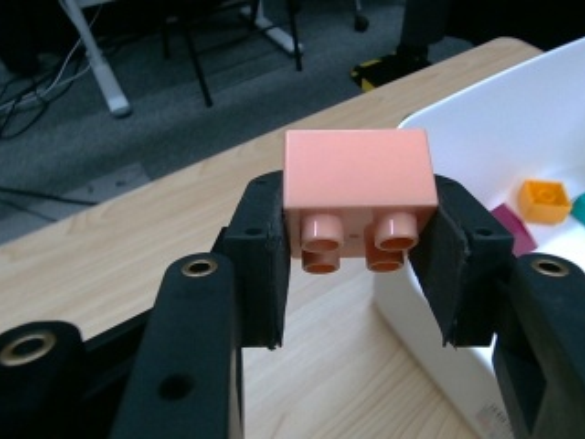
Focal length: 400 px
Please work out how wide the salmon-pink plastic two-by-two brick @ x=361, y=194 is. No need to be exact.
approximately 34 mm

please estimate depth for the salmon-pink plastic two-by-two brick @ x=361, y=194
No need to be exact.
approximately 89 mm

